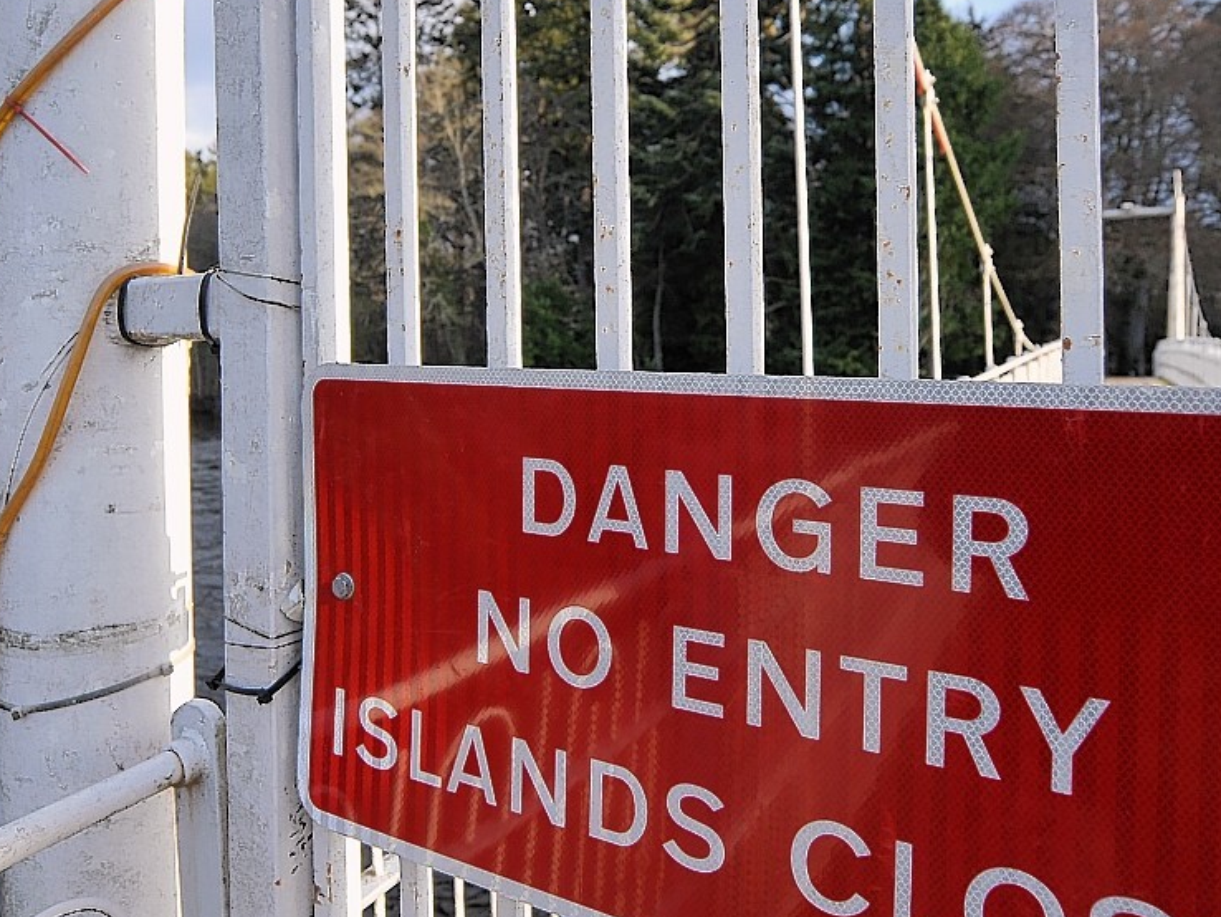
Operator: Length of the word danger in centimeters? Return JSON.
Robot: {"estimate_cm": 21.8}
